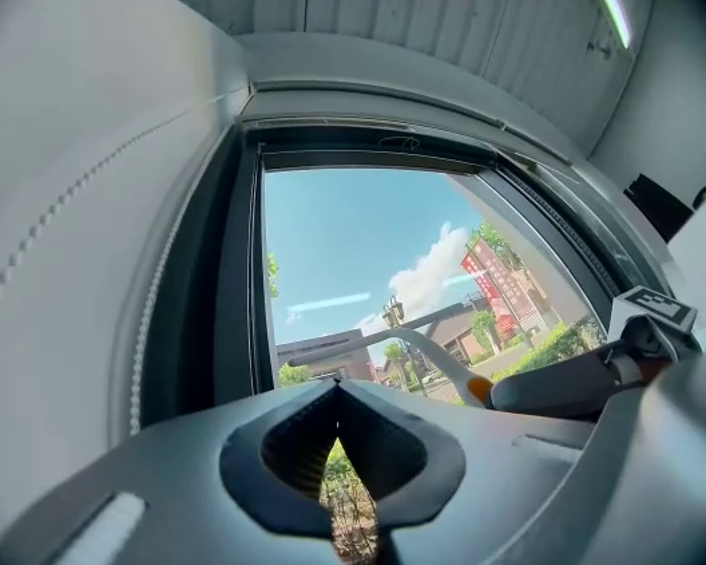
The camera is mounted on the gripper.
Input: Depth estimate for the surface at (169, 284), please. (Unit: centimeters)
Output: 12.4 centimeters
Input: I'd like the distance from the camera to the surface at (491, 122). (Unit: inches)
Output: 42.3 inches
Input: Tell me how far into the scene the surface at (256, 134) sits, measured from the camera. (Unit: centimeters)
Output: 34.0 centimeters
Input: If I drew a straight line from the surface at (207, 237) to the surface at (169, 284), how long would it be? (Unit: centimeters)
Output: 7.0 centimeters
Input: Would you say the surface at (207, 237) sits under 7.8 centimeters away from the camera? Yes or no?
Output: no
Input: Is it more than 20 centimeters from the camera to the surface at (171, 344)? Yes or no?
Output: no
